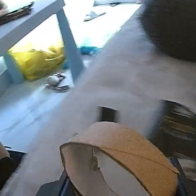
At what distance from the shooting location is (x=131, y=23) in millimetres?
479

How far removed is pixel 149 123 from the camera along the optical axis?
0.221m

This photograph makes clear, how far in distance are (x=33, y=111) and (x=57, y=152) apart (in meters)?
0.859

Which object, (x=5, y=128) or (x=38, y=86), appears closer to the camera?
(x=5, y=128)

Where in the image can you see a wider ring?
(121, 179)

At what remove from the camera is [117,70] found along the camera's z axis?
319mm

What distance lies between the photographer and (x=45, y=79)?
4.039 ft

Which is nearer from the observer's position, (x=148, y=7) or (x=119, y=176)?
(x=119, y=176)

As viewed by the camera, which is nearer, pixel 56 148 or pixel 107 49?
pixel 56 148

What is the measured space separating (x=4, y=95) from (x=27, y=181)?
1124 millimetres

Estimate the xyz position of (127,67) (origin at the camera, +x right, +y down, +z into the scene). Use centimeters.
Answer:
(4.2, -4.4, 31.7)

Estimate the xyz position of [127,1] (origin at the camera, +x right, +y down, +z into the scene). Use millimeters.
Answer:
(280, -988, 2079)

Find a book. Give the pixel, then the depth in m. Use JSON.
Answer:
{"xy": [178, 134], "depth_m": 0.181}

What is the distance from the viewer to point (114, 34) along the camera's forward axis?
0.466 m

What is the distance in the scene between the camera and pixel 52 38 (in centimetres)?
133.4

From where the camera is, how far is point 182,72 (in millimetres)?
290

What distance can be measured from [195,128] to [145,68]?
0.143 metres

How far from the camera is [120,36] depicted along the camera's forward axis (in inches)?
16.89

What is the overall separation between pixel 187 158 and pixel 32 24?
671mm
